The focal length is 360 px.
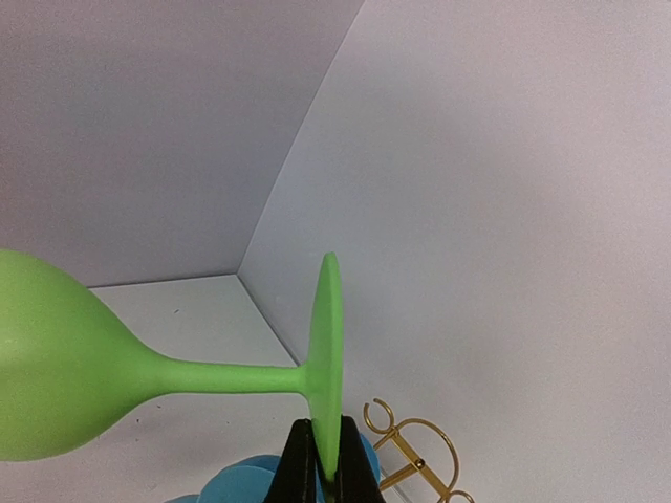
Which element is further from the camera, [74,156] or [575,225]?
[74,156]

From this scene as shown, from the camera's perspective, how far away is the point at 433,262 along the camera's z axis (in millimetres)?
544

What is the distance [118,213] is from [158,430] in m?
0.39

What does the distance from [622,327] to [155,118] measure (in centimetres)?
75.0

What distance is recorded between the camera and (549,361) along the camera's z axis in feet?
1.38

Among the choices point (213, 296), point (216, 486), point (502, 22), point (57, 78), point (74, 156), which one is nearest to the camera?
point (216, 486)

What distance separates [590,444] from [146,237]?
854 millimetres

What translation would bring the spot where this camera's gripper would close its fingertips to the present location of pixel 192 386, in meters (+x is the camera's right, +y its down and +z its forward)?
(-0.043, -0.009, 0.011)

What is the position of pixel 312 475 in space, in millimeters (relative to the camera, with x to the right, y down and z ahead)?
(-3, 49, 69)

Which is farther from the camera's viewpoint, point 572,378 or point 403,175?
point 403,175

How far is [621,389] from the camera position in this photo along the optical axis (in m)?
0.35

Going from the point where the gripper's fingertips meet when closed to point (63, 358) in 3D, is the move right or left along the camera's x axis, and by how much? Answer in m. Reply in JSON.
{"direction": "left", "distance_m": 0.079}

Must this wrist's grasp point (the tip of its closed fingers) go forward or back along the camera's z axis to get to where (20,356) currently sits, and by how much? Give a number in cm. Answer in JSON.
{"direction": "back", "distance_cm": 1.7}

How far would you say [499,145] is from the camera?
457 millimetres

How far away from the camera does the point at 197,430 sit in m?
0.52

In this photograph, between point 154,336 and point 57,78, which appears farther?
point 154,336

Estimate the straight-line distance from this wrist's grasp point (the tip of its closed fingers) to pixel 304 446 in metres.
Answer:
0.02

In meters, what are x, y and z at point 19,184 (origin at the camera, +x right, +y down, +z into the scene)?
(-0.492, -0.107, 0.421)

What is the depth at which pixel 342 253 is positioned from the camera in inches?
26.36

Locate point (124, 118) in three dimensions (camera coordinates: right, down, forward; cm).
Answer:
(-32.3, -21.1, 48.2)

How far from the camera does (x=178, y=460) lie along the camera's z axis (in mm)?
462

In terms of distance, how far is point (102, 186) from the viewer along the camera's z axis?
0.53 metres

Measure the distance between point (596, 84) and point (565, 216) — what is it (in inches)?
7.37

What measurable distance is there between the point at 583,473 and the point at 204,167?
831 mm

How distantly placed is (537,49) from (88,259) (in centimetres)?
84.6

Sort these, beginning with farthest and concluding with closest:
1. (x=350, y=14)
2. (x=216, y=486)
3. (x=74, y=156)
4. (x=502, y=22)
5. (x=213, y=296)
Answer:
(x=213, y=296) → (x=350, y=14) → (x=74, y=156) → (x=502, y=22) → (x=216, y=486)

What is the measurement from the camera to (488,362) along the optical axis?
0.49m
